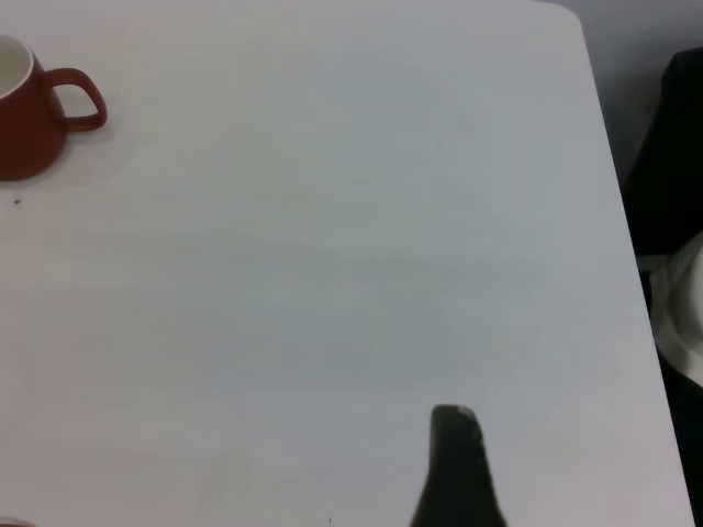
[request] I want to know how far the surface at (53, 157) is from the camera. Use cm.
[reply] 55.1 cm
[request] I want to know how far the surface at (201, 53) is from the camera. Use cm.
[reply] 63.5 cm
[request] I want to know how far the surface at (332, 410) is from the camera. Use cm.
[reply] 47.0 cm
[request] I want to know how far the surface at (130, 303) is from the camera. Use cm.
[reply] 49.9 cm
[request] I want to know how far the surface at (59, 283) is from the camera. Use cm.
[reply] 50.3 cm
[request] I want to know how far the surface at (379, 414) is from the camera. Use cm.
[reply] 47.1 cm
